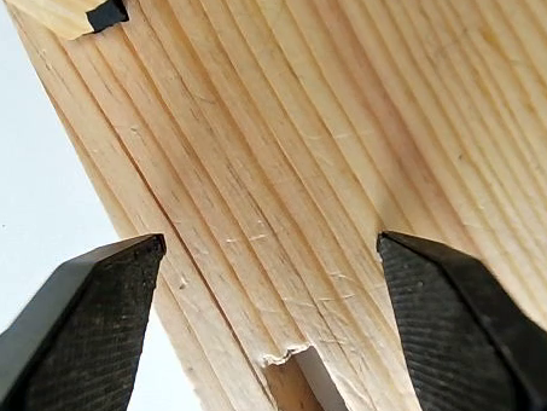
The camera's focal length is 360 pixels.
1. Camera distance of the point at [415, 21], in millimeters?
116 millimeters
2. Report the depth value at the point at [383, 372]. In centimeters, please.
10.1 centimeters
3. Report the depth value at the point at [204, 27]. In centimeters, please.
11.6 centimeters
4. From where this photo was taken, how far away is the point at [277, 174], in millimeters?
110 millimeters
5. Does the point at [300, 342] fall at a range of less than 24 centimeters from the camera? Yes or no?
yes
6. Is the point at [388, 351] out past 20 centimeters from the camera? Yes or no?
no
